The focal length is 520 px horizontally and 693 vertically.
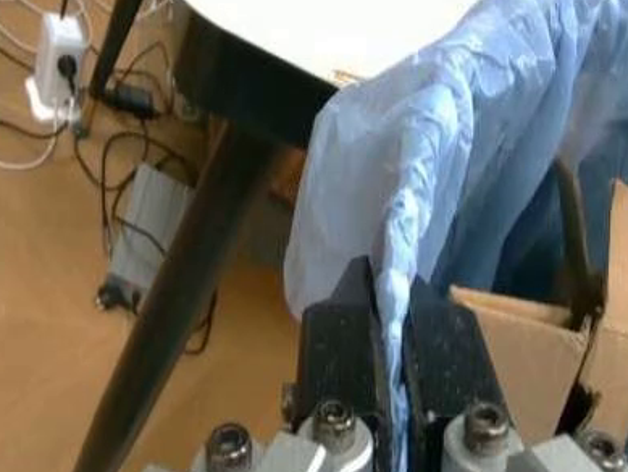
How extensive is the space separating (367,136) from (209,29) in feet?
0.407

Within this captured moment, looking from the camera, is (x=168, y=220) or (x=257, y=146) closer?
(x=257, y=146)

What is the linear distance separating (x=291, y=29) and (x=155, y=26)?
1267mm

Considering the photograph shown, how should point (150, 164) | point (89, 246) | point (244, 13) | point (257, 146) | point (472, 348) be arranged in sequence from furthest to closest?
point (150, 164), point (89, 246), point (257, 146), point (244, 13), point (472, 348)

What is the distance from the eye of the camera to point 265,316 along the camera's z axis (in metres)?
1.191

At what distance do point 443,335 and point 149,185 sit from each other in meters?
1.092

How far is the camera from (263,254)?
1253 mm

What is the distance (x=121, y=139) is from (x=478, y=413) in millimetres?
1225

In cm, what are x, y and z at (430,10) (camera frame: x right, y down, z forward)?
(8.6, -12.3, 38.8)

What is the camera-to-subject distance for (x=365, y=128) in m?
0.163

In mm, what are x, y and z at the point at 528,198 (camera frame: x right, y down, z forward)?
(89, -11, 213)

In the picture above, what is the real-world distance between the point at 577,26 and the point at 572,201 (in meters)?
0.051

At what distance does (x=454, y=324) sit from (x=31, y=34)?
135.1 centimetres

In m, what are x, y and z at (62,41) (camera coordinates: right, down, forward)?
(-0.494, -0.284, 1.063)

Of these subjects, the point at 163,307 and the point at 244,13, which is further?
the point at 163,307

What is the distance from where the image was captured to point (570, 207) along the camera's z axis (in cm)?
20.9

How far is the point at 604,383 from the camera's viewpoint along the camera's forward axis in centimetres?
18.5

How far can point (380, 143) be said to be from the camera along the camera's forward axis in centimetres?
15.6

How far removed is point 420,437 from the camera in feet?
0.310

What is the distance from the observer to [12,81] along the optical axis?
1.140 m

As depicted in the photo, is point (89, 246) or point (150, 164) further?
point (150, 164)

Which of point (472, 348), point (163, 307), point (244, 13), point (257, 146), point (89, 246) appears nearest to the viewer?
point (472, 348)

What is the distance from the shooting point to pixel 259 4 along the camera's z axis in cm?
26.8
